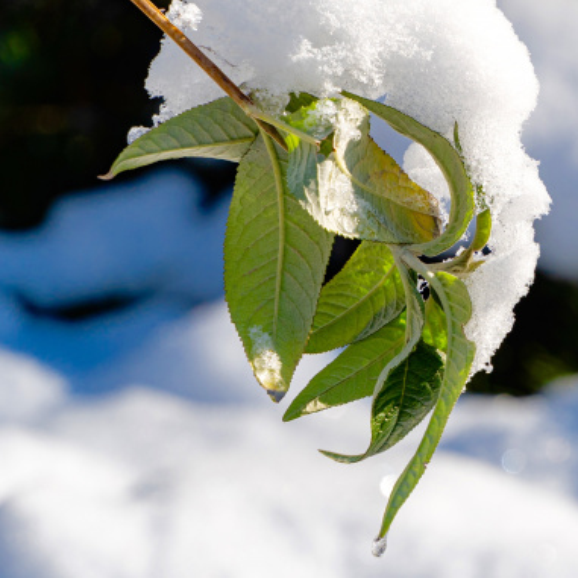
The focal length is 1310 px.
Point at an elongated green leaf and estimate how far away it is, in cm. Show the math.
Location: (446, 389)
Edge pixels: (386, 537), (464, 285)
Span in the image = sqrt((464 - 386)^2 + (537 - 285)^2) = 264 px
Real span ≈ 6.0 cm
Depth = focal length * real span / span in the image = 1310 * 6.0 / 264 = 29.8 cm
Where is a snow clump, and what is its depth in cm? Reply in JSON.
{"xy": [376, 55], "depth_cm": 32.8}
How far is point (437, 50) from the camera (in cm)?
34.0
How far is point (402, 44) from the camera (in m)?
0.336
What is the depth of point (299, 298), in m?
0.316
